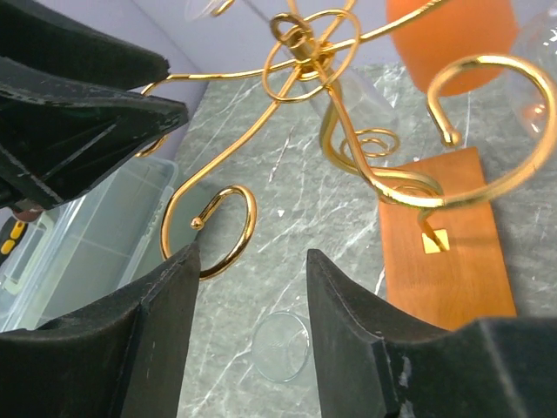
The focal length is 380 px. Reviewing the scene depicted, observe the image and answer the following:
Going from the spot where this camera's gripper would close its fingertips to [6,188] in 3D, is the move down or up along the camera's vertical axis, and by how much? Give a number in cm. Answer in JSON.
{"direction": "up", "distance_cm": 2.7}

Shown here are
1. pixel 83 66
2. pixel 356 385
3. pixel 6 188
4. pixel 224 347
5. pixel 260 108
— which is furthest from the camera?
pixel 260 108

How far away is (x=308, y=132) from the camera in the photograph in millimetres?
615

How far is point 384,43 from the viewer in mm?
558

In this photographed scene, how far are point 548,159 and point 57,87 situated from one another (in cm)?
46.3

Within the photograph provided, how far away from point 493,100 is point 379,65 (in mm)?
186

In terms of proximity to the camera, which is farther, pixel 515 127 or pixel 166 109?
pixel 515 127

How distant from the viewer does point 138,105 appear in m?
0.179

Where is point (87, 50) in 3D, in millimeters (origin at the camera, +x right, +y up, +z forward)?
(-99, 82, 192)

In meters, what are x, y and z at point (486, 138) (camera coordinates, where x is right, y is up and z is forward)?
(0.249, 0.085, 0.458)

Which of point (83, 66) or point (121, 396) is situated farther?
point (83, 66)

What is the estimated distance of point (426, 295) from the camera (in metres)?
0.405

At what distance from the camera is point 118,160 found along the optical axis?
0.194 meters

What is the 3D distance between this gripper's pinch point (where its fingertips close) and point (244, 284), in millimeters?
429

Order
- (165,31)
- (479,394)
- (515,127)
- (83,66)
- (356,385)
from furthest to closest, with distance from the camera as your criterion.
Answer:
1. (165,31)
2. (515,127)
3. (83,66)
4. (356,385)
5. (479,394)

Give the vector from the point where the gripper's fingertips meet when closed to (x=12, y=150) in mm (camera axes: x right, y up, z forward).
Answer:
(-99, 42, 1)

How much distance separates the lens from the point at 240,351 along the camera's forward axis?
20.63 inches

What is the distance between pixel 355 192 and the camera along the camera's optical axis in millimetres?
525

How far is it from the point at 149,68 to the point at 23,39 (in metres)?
0.062

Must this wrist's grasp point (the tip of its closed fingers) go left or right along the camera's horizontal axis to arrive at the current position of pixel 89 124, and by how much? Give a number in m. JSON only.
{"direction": "left", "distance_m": 0.077}

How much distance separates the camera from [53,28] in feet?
0.580

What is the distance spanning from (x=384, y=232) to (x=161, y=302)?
398 mm

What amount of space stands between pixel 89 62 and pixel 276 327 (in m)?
0.402

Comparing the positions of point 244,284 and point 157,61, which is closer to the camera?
point 157,61

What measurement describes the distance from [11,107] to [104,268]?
0.429 meters

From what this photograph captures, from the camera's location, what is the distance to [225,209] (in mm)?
648

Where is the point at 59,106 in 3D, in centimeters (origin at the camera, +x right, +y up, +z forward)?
(-9.2, 4.3, 15.4)
